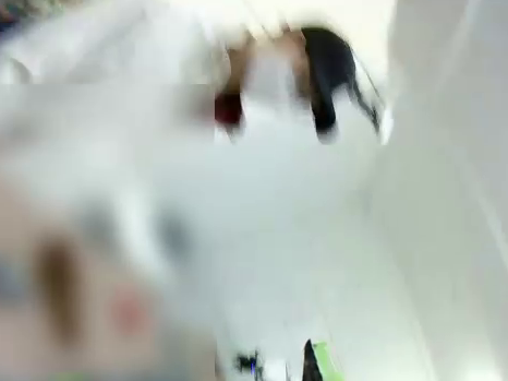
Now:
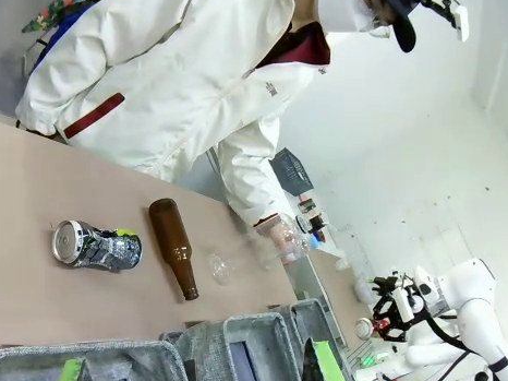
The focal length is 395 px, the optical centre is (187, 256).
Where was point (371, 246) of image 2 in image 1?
[234, 323]
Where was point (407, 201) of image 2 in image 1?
[276, 286]
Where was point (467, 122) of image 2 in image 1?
[350, 221]
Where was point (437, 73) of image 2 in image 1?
[332, 172]
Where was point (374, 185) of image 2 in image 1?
[247, 266]
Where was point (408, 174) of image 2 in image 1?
[282, 261]
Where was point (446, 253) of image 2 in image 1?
hidden
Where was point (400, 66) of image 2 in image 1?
[299, 159]
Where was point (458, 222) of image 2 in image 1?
[324, 312]
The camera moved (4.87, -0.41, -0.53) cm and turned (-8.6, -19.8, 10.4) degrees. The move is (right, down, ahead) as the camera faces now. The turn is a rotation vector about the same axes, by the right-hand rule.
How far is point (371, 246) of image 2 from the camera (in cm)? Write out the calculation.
In image 1: (234, 323)
Lens distortion: too large to triangulate
Estimated depth ≈ 331.9 cm
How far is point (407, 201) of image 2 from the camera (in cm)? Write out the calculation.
In image 1: (276, 286)
Lens distortion: too large to triangulate
Estimated depth ≈ 316.7 cm
